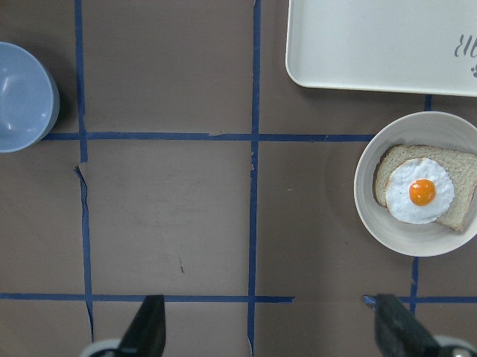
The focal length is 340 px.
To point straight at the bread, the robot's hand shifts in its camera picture up.
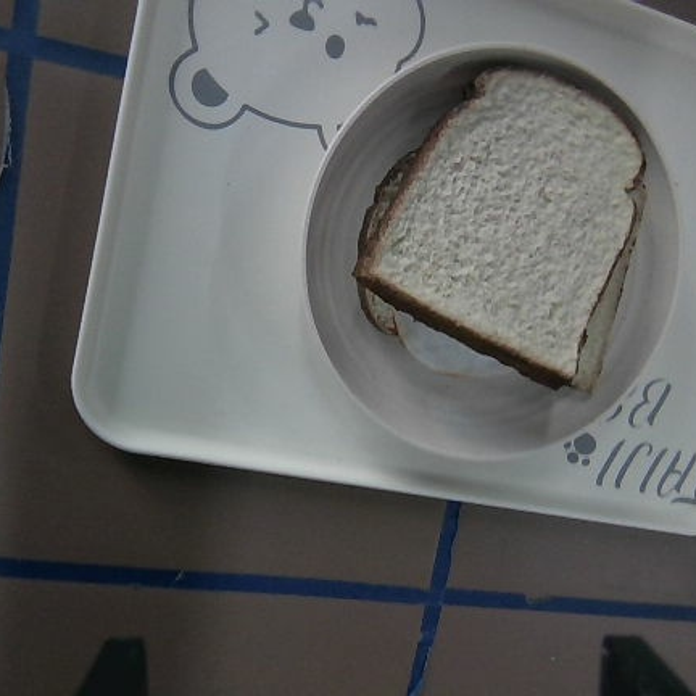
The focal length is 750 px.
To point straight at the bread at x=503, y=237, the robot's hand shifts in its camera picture up.
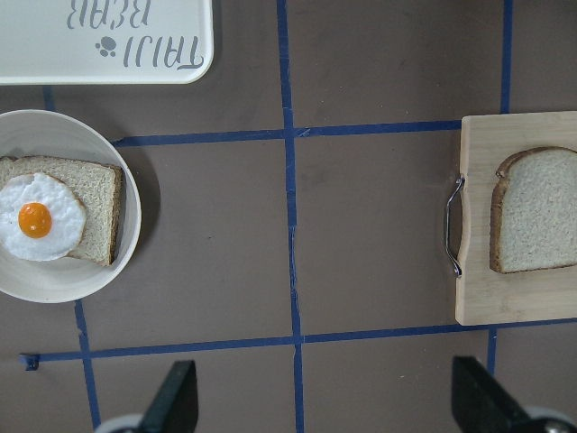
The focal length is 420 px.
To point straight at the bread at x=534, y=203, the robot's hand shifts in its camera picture up.
